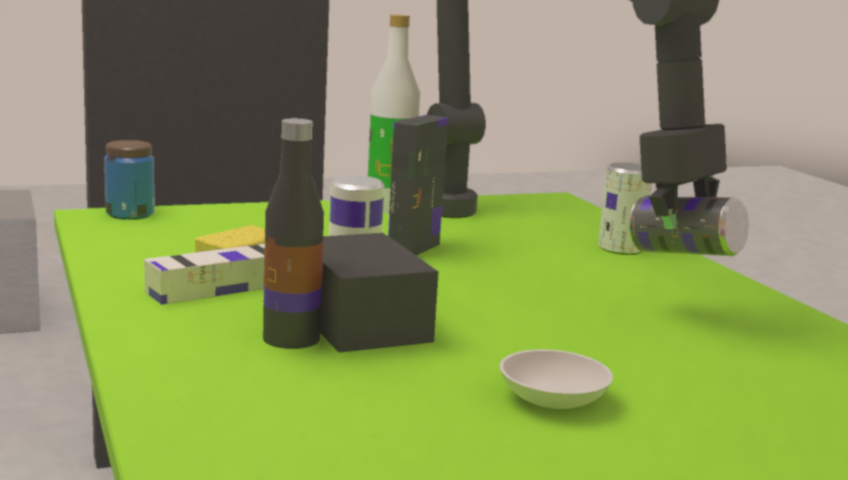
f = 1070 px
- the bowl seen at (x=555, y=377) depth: 1.0 m
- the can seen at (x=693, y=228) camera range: 1.2 m
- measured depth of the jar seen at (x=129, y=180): 1.5 m
